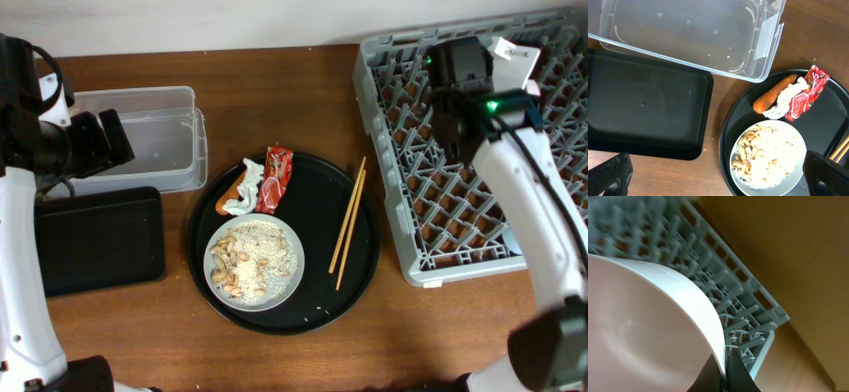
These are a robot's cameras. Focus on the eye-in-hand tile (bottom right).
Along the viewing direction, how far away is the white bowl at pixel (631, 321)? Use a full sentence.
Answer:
The white bowl at pixel (631, 321) lies at roughly 14.2 cm from the camera.
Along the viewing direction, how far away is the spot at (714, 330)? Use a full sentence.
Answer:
The spot at (714, 330) lies at roughly 9.1 cm from the camera.
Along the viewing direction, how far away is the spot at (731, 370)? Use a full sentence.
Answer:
The spot at (731, 370) lies at roughly 6.8 cm from the camera.
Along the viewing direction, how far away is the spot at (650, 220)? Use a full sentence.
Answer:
The spot at (650, 220) lies at roughly 43.7 cm from the camera.
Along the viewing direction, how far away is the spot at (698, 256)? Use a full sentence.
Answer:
The spot at (698, 256) lies at roughly 47.4 cm from the camera.
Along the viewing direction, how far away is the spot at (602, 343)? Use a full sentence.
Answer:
The spot at (602, 343) lies at roughly 13.6 cm from the camera.
